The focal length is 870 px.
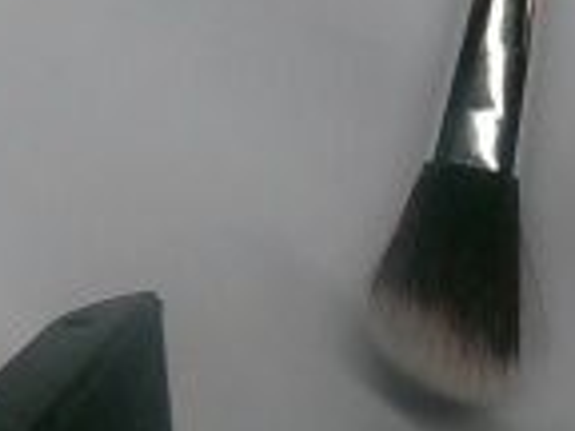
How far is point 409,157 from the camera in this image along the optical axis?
5.86 inches

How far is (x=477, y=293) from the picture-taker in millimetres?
127

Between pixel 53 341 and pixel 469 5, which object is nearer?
pixel 53 341

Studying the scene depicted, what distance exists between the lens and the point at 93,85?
0.159m

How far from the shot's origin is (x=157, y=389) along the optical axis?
0.324 feet

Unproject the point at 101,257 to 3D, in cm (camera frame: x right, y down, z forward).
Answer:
(-3.1, 0.7, 15.2)

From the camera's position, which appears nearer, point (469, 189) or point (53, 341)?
point (53, 341)

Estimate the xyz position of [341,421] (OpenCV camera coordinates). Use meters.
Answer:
(0.009, 0.034, 0.140)

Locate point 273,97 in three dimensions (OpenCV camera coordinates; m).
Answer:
(-0.002, -0.020, 0.155)

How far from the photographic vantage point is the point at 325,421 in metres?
0.140

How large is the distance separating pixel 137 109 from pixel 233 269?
33 millimetres

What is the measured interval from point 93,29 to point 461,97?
0.066 meters

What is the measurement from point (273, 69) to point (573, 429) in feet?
0.261

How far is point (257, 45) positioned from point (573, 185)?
60 millimetres

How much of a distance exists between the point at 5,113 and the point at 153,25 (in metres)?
0.030

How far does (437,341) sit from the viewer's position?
0.415ft

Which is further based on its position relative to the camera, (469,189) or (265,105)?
(265,105)

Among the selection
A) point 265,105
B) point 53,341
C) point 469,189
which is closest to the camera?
point 53,341

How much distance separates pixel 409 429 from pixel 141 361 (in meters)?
0.059

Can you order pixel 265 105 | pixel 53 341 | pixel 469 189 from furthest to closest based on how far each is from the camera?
pixel 265 105 → pixel 469 189 → pixel 53 341

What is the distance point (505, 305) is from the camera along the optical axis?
0.416 ft

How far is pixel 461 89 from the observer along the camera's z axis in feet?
0.461

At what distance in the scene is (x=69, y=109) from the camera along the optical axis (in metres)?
0.159
